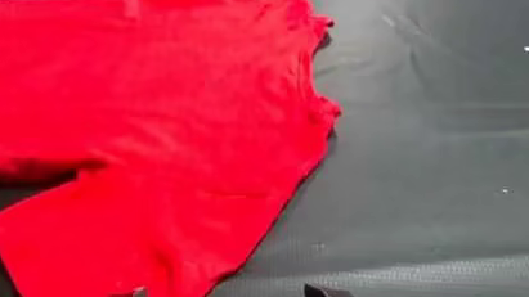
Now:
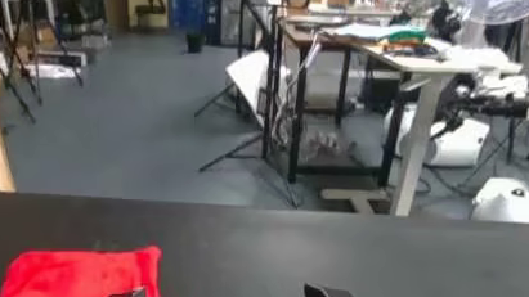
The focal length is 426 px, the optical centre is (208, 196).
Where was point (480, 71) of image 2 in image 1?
out of view
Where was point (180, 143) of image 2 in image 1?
hidden
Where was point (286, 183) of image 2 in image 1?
hidden
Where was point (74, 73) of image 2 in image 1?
out of view
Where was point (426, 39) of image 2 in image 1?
out of view
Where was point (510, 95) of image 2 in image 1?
out of view
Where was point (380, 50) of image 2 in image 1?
out of view
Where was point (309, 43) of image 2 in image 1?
out of view
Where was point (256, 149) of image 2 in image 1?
hidden
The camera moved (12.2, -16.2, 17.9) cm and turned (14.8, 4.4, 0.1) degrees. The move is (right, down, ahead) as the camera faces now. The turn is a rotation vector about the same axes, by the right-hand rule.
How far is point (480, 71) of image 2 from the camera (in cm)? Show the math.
Match in image 1: out of view, so can't triangulate
Depth ≈ 121.4 cm
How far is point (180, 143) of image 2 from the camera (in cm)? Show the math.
Match in image 1: hidden, so can't triangulate
Depth ≈ 281.9 cm
